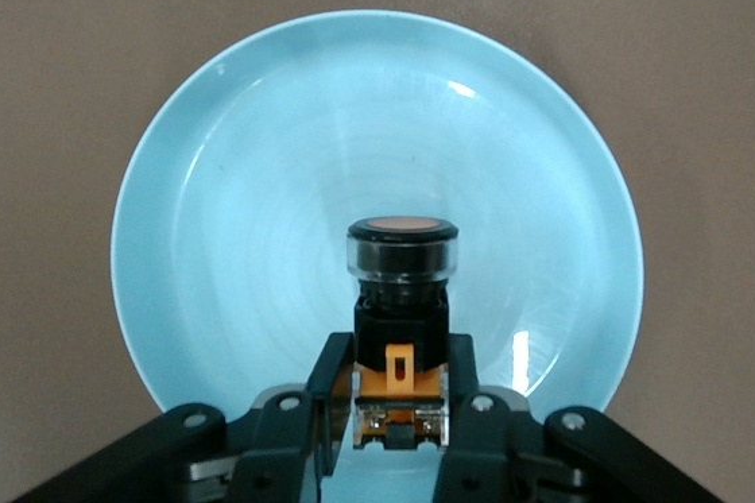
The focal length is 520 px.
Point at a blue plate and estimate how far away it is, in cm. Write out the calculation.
Position in the image: (333, 119)
Endpoints: (115, 215), (634, 213)
Size in the image = √((634 - 115)² + (215 - 213)²) = 519 px
Physical size ≈ 17.8 cm
Depth = focal length × physical size / size in the image = 520 × 17.8 / 519 = 17.8 cm
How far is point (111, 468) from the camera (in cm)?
9.5
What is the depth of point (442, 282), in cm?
14.8
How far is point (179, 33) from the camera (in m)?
0.192
